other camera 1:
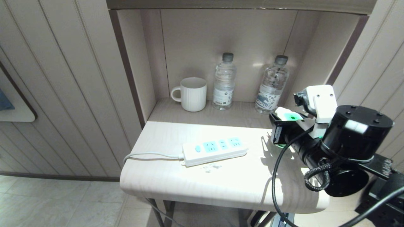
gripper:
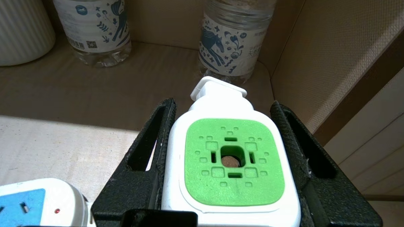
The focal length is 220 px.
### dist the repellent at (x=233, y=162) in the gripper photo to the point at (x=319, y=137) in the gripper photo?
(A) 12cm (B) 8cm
A

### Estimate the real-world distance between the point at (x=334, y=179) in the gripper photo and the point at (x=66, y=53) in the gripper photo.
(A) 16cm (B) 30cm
B

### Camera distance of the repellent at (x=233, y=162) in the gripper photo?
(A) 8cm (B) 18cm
A

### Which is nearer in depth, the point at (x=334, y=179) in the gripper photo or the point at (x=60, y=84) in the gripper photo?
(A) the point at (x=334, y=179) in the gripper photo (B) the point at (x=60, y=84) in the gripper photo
A

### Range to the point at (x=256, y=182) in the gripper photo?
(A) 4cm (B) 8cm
B

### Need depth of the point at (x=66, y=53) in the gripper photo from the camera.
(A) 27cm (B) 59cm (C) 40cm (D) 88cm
A

